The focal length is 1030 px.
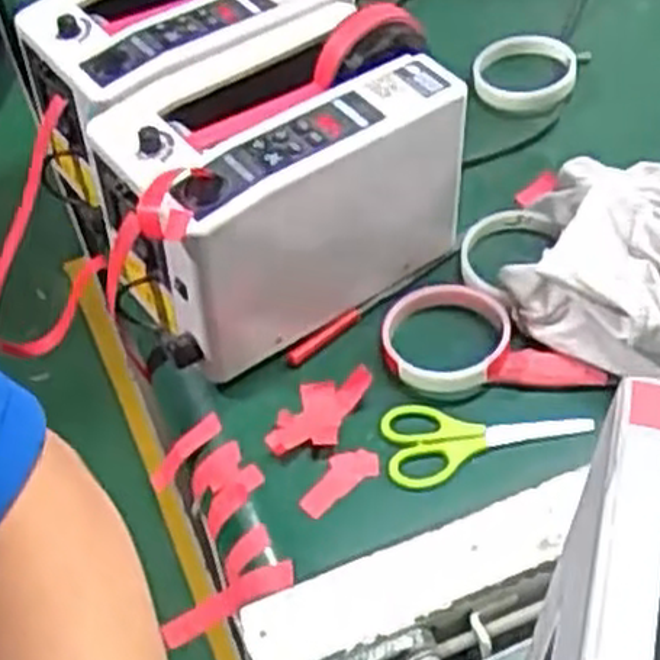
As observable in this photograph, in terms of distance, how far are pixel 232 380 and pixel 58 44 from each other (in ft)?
0.834

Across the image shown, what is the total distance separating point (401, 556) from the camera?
59.0cm

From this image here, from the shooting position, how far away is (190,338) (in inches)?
25.58

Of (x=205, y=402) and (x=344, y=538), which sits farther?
(x=205, y=402)

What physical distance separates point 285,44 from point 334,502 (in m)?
0.302

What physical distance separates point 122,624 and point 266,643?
0.915 ft

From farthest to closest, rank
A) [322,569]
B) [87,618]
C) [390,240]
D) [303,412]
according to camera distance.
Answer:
[390,240] > [303,412] > [322,569] > [87,618]

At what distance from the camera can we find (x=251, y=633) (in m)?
0.570

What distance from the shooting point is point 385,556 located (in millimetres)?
591

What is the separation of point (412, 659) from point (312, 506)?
4.24 inches

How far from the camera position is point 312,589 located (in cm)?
58.0

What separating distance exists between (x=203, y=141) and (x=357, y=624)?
297 mm

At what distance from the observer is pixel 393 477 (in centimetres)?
63.0

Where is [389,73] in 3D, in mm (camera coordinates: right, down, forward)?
(38, -162, 645)

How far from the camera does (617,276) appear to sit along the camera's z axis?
659 mm

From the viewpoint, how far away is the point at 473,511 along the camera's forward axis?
24.07 inches

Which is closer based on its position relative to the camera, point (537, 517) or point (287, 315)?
point (537, 517)

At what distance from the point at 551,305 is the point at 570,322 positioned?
0.018m

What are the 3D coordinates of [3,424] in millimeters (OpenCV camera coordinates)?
(-105, 30, 330)

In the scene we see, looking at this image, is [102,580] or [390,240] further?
[390,240]

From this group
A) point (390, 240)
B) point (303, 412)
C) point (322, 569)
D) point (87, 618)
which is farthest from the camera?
point (390, 240)

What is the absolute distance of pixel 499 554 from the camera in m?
0.591

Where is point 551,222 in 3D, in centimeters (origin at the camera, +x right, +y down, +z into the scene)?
(16.1, -7.8, 74.6)
